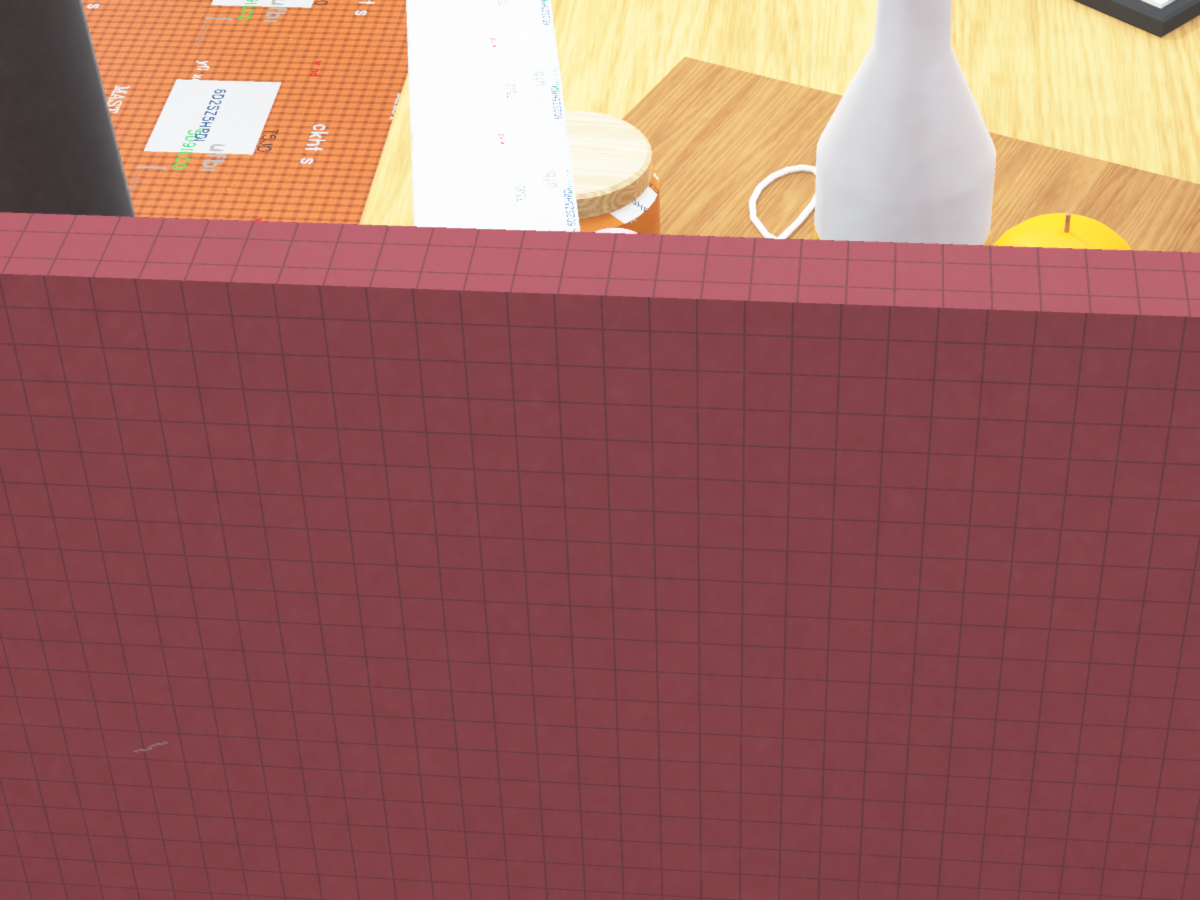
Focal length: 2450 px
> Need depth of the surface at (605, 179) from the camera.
Around 1188 mm.
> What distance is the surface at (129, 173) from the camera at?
Around 2582 mm.
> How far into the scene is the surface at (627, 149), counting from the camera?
Around 1208 mm.
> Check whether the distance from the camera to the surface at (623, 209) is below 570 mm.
No.
